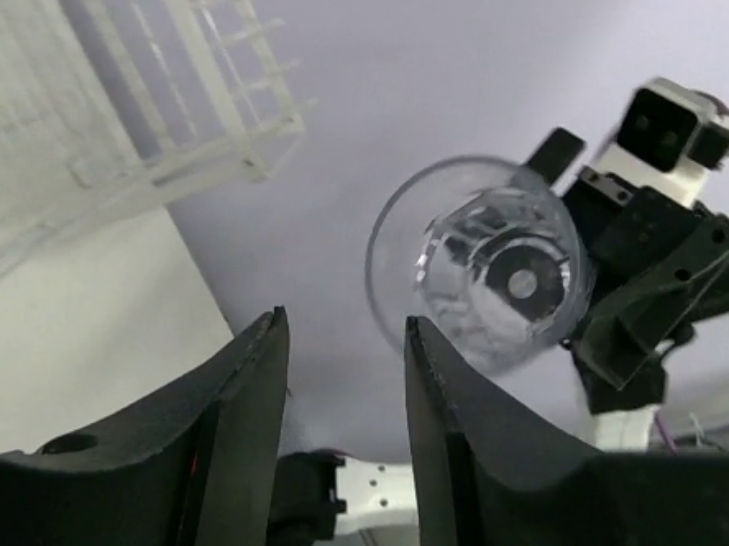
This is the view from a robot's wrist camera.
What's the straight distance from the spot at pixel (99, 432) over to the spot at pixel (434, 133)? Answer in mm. Approx. 738 mm
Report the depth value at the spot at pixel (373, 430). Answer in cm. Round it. Approx. 99 cm
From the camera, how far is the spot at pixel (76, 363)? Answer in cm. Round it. Approx. 58 cm
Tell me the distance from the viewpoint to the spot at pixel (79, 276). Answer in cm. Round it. Approx. 62 cm
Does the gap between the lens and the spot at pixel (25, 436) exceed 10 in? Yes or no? Yes
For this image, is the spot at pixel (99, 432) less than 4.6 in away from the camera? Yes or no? Yes
